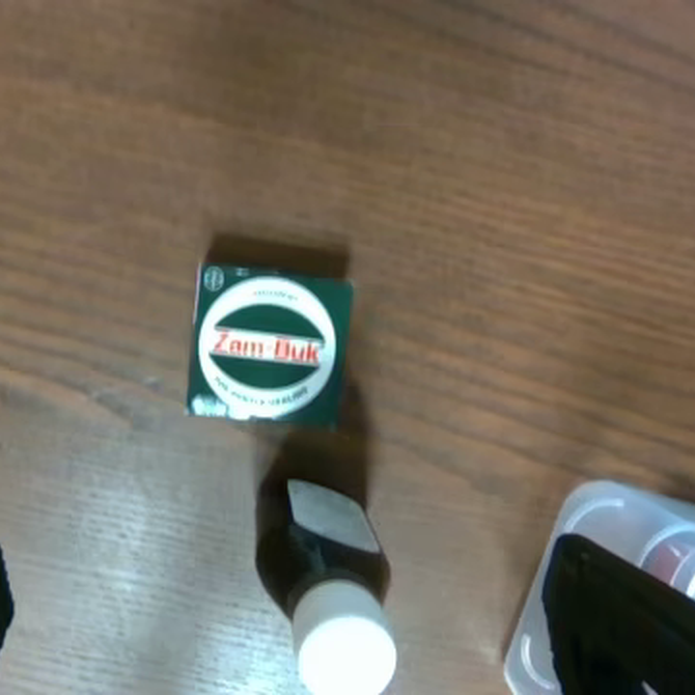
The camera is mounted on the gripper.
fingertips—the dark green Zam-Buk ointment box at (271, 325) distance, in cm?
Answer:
16.5 cm.
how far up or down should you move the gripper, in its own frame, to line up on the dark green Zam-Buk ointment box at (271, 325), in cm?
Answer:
Down: 3.1 cm.
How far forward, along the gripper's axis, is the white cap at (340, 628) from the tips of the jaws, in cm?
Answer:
5.6 cm.
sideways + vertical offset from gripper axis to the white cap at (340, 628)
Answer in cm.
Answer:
Right: 2.4 cm and down: 8.0 cm.
